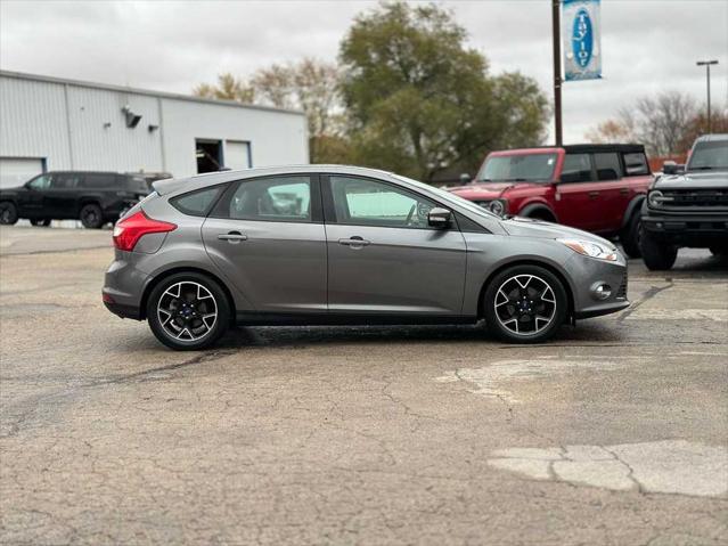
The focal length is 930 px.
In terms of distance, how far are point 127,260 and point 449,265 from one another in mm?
2704

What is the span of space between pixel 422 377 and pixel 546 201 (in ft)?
27.3

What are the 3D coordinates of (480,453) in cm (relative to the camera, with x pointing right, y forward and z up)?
(60, 480, -93)

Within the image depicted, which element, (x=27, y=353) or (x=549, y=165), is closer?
(x=27, y=353)

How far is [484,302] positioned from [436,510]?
386 centimetres

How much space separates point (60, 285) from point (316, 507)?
32.7ft

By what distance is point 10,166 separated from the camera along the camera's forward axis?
117 ft

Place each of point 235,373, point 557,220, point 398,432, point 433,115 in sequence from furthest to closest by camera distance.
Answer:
point 433,115
point 557,220
point 235,373
point 398,432

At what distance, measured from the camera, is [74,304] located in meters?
11.1

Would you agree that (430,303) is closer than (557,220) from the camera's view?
Yes

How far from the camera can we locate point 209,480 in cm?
449

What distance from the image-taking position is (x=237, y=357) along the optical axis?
759cm

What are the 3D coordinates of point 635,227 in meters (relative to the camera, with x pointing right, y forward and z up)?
(4.49, 15.36, 0.75)

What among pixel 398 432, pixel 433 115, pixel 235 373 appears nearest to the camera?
pixel 398 432

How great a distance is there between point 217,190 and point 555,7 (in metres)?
17.7

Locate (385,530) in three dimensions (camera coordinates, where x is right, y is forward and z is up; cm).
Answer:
(9, 382, -106)

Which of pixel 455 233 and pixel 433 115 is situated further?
pixel 433 115

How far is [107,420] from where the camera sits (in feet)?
18.6

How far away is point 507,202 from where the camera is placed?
1377 cm

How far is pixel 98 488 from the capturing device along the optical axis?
4.43 metres

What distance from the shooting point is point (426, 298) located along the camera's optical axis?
7715mm

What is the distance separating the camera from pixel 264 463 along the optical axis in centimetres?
473

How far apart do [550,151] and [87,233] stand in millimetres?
15176
